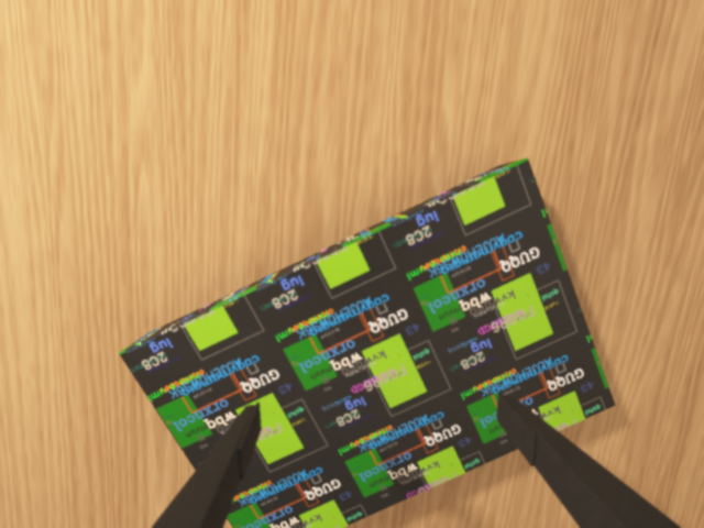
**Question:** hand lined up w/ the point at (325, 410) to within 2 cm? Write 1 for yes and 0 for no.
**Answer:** 0

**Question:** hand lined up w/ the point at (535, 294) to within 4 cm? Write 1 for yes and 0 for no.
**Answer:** 0

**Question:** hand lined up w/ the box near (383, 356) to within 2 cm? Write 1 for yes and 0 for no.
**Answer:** 1

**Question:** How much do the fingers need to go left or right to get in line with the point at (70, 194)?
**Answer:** left: 13.2 cm

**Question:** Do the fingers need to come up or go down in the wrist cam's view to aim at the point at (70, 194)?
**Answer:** up

